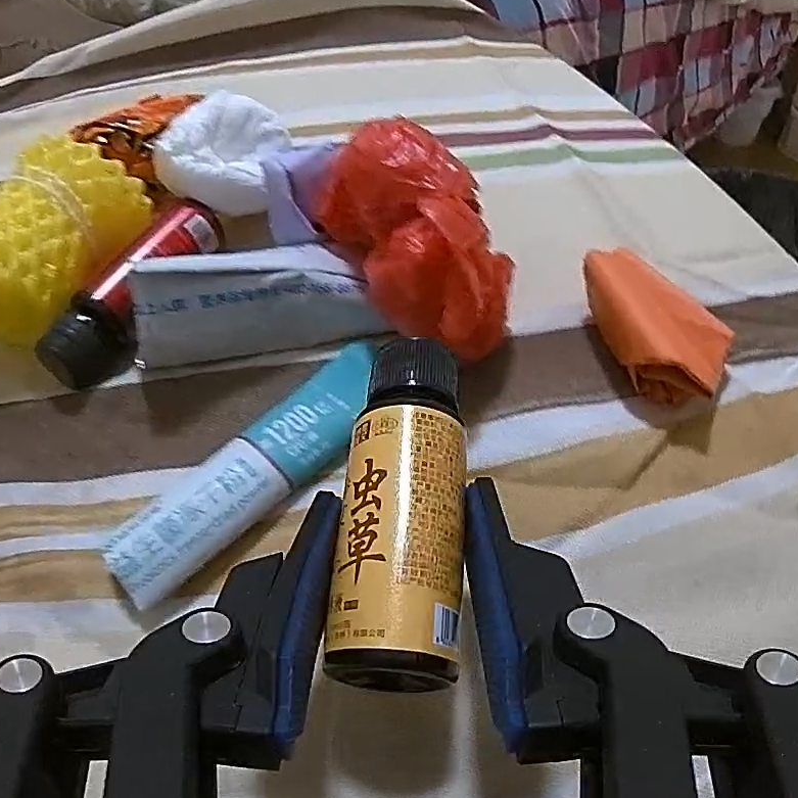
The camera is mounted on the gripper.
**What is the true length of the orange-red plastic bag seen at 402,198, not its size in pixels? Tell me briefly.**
It measures roughly 6.8 centimeters.

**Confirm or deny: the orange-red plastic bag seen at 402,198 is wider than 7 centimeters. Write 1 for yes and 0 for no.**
0

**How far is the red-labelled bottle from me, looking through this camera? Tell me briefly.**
The camera is 16.1 centimeters from the red-labelled bottle.

